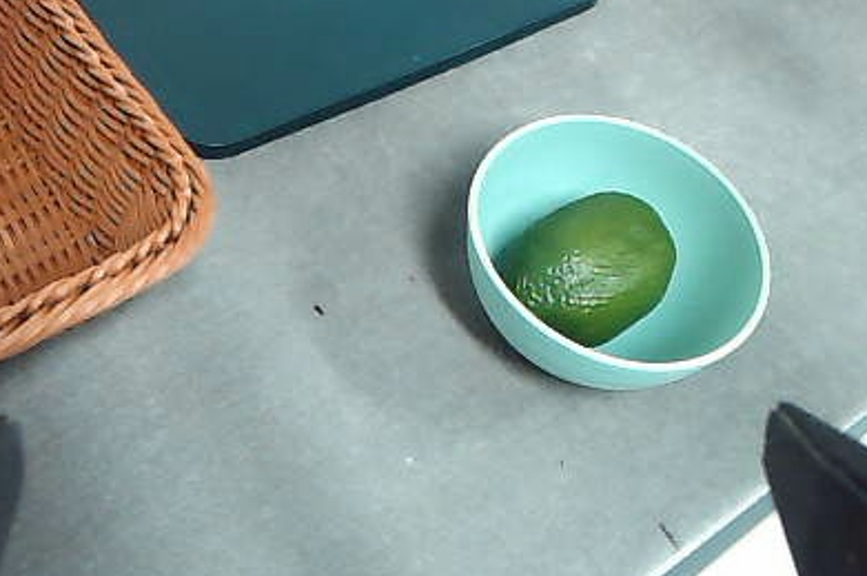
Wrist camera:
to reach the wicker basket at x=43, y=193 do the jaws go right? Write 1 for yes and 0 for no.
0
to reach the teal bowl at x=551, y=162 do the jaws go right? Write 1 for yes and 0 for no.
1
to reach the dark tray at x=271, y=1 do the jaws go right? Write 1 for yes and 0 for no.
0
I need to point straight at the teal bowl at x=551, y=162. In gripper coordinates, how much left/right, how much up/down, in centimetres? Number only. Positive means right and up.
6.5, -6.7
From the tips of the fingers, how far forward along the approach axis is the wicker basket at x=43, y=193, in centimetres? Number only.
27.8
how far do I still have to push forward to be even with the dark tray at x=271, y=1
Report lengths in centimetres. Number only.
40.7
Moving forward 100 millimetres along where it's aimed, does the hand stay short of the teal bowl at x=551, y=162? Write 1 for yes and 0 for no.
1
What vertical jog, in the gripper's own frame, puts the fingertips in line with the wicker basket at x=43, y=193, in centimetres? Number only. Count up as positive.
-7.2
